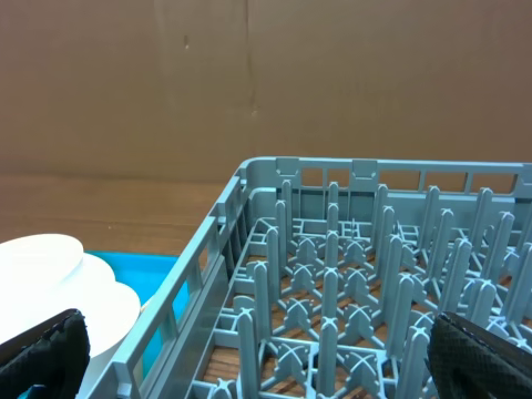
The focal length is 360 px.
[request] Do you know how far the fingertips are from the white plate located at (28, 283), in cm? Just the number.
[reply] 32.5
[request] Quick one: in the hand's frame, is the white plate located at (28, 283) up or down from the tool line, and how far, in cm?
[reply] down by 14.0
